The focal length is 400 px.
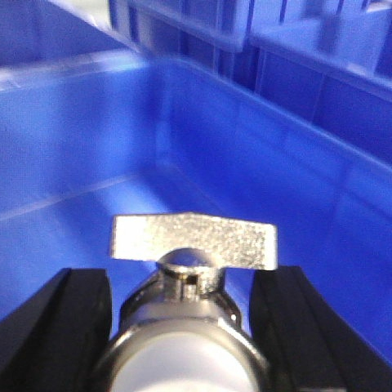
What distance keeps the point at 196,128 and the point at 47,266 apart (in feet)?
0.77

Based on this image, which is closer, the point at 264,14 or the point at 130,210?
the point at 130,210

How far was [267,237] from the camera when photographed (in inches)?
4.14

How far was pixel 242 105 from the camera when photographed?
0.41m

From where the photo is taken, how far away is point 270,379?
0.274 ft

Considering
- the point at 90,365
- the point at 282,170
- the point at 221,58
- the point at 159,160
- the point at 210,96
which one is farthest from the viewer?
the point at 221,58

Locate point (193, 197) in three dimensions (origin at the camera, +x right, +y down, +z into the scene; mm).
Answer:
(-4, 2, 506)

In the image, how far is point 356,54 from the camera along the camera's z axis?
747mm

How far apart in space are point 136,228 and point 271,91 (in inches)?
20.93

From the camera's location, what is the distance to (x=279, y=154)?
0.38 m

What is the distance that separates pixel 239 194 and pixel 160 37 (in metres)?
0.43

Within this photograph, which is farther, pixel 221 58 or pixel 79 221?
pixel 221 58

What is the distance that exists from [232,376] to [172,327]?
0.048ft

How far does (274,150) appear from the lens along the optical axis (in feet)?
1.26

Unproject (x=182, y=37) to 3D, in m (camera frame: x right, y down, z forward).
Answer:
(-0.023, -0.277, 0.696)

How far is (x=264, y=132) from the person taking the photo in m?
0.39

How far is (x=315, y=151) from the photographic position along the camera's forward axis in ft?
1.14
